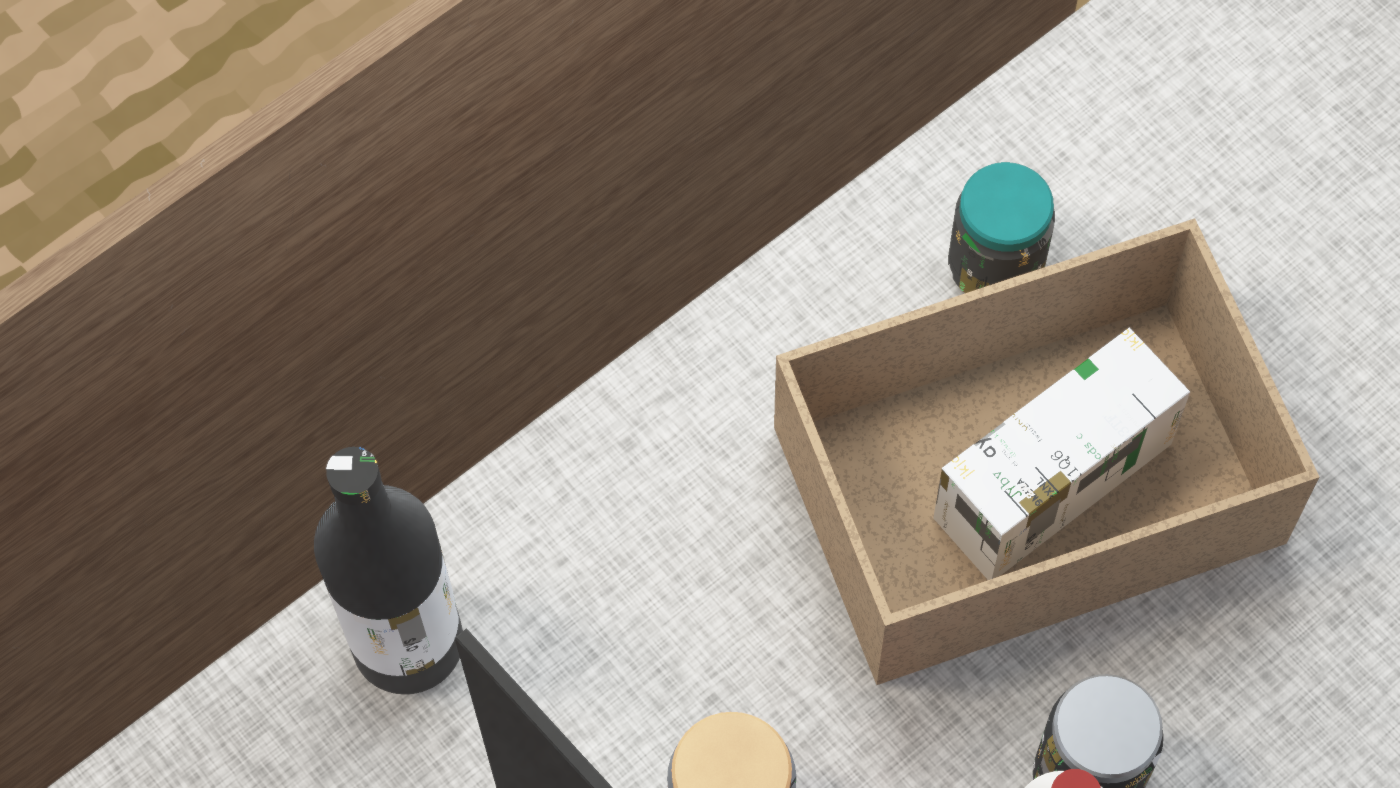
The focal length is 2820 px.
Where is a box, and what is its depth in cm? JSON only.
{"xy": [1059, 454], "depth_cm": 185.7}
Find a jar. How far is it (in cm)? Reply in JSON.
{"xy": [1000, 226], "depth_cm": 192.3}
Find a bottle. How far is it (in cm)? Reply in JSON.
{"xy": [386, 578], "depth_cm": 171.3}
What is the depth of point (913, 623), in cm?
179.8
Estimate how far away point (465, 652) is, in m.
1.44
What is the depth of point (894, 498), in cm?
194.3
